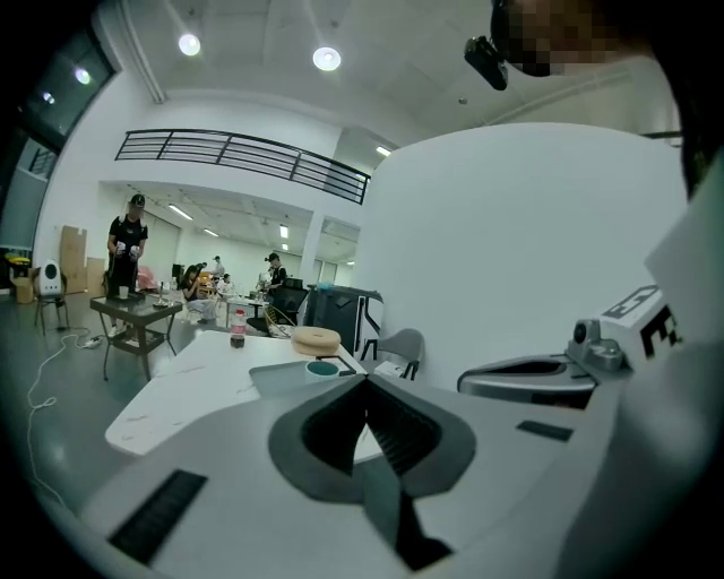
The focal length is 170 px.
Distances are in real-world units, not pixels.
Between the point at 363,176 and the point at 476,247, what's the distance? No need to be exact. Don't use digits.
eleven feet
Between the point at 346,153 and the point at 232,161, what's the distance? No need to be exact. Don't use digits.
nine feet
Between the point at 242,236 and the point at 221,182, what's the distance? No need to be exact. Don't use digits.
ten feet
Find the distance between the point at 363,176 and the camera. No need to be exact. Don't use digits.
eleven feet
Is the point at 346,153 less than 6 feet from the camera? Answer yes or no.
no
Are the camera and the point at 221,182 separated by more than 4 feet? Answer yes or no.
yes
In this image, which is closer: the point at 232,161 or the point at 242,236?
the point at 232,161
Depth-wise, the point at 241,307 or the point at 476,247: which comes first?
the point at 476,247
